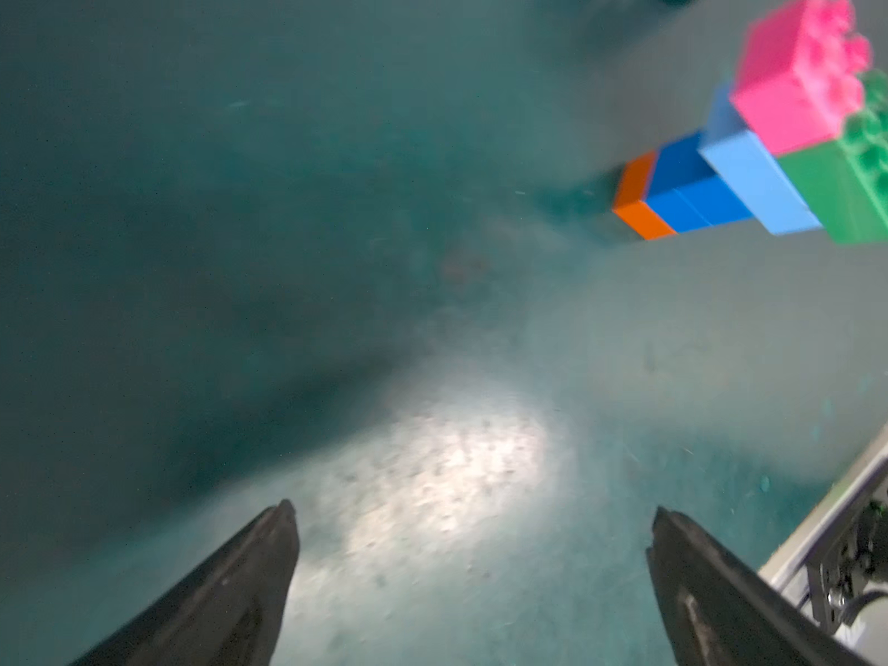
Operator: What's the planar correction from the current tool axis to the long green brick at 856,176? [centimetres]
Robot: 12.3 centimeters right / 7.4 centimeters up
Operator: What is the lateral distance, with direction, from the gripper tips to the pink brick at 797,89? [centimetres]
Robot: 9.5 centimeters right
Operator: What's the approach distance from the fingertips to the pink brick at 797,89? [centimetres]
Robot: 6.5 centimeters
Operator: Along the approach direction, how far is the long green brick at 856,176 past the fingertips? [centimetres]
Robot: 6.5 centimeters
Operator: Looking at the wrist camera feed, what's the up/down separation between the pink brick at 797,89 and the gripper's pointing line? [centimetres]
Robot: 9.6 centimeters up
